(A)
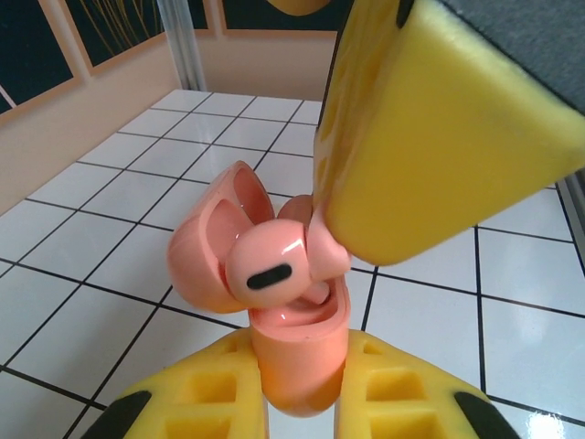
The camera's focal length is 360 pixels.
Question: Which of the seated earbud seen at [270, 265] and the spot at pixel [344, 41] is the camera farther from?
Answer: The spot at pixel [344, 41].

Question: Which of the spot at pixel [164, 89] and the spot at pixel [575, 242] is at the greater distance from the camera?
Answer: The spot at pixel [164, 89].

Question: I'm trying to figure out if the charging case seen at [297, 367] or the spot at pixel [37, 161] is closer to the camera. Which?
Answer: The charging case seen at [297, 367].

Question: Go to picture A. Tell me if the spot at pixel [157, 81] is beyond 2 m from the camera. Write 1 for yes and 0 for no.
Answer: 0

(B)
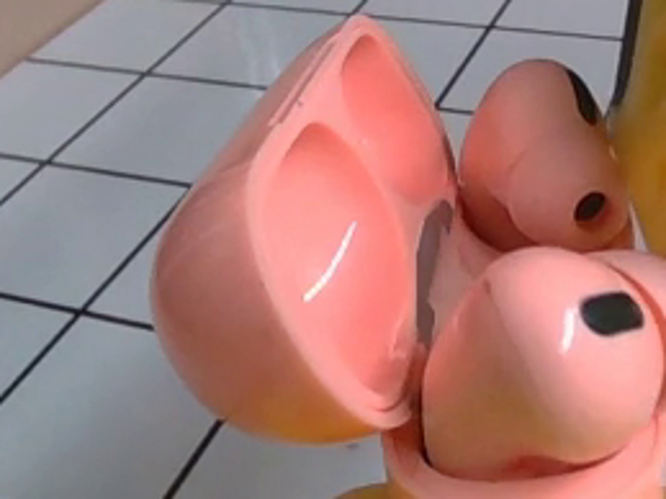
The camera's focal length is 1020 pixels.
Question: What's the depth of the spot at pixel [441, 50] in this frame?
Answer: 0.640 m.

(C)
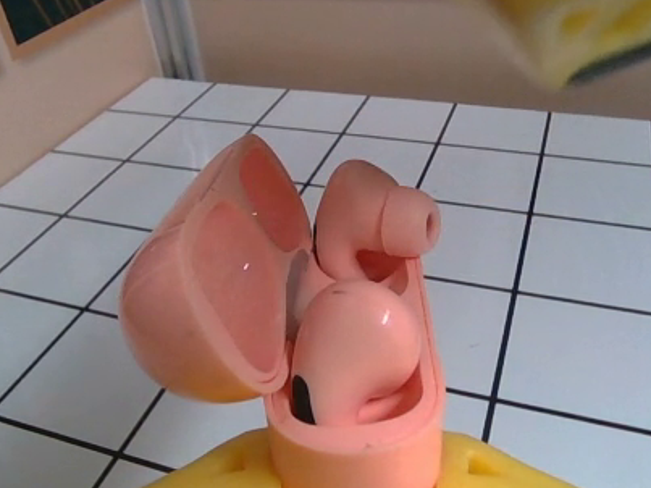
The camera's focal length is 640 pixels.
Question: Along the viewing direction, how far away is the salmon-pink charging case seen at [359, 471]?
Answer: 0.072 m.

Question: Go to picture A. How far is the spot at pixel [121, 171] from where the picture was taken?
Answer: 0.555 m.

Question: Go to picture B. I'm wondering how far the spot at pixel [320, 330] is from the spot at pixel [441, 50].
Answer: 0.586 m.

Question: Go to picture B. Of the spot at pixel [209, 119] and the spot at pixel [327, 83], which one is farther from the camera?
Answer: The spot at pixel [209, 119].

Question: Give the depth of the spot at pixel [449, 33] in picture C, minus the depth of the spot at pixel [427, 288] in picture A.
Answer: 0.362 m.

